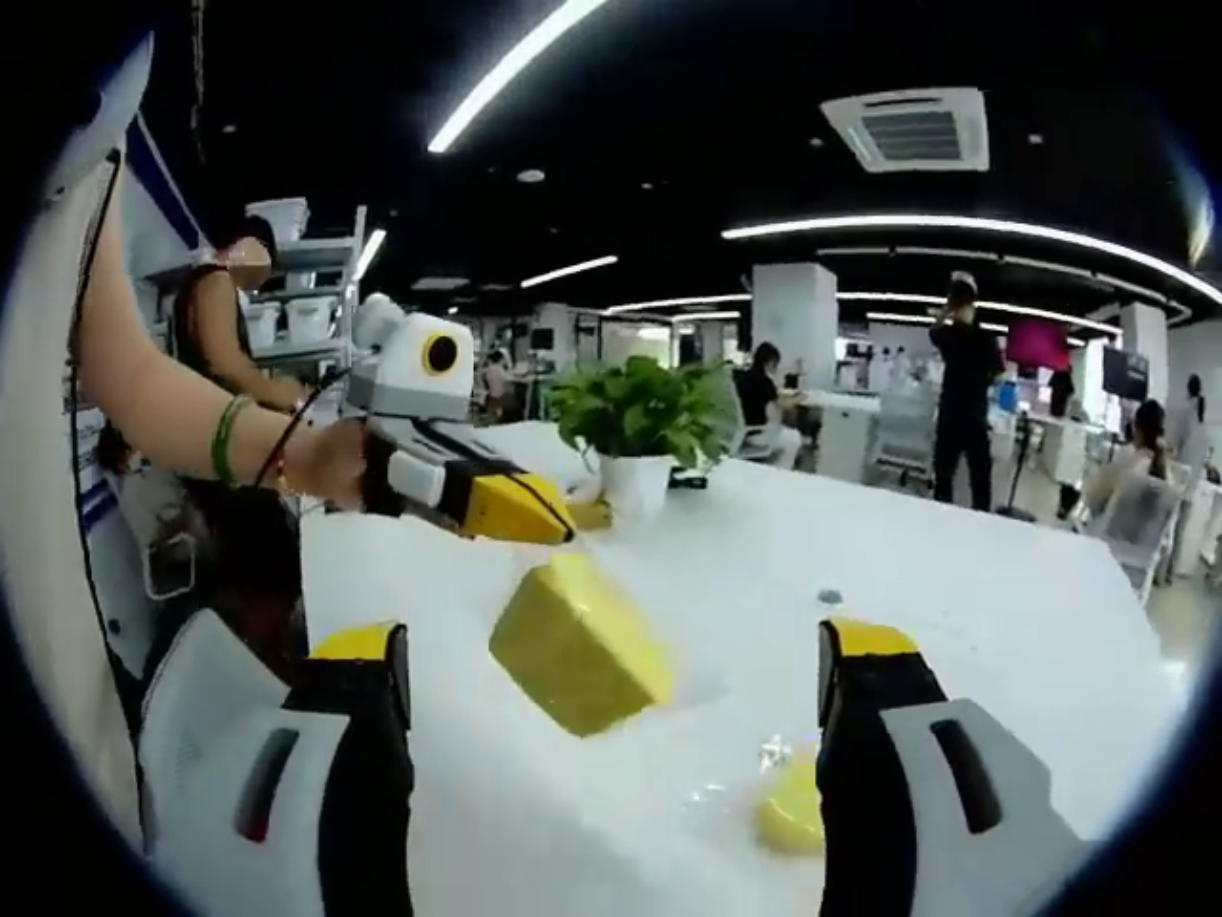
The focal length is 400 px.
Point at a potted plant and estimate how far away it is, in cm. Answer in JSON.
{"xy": [652, 419], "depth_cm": 73.8}
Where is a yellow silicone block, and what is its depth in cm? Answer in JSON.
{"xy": [575, 640], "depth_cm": 16.6}
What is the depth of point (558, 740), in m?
0.29
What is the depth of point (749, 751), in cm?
26.8
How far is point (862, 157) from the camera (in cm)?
171.5
